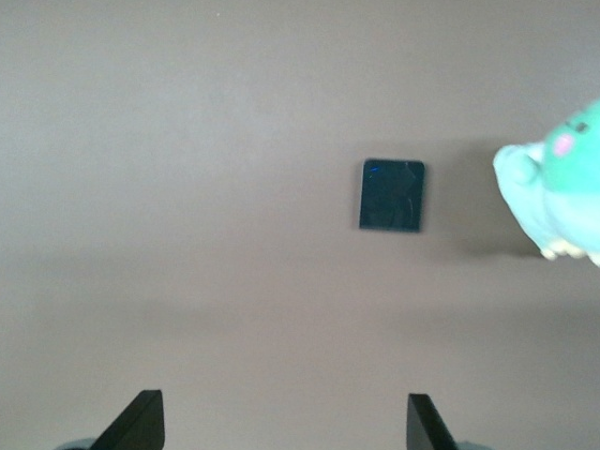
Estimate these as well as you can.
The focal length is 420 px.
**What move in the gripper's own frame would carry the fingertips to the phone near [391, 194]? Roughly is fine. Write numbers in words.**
right by ten centimetres, up by nine centimetres, forward by thirty-four centimetres

